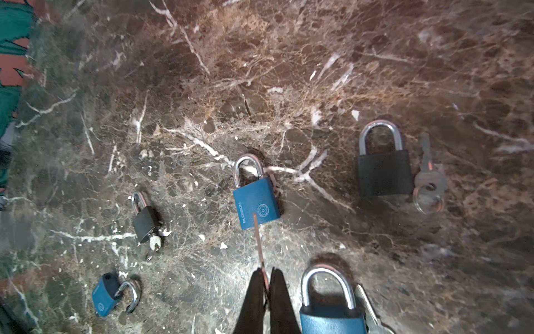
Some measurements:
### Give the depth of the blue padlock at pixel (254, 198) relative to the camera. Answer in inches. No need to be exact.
6 inches

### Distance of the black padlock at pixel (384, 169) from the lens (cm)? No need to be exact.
13 centimeters

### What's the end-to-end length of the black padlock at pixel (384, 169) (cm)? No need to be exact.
5 centimeters

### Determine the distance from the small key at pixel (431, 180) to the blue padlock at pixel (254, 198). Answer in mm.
125 millimeters

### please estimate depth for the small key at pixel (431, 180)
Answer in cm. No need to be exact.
12 centimeters

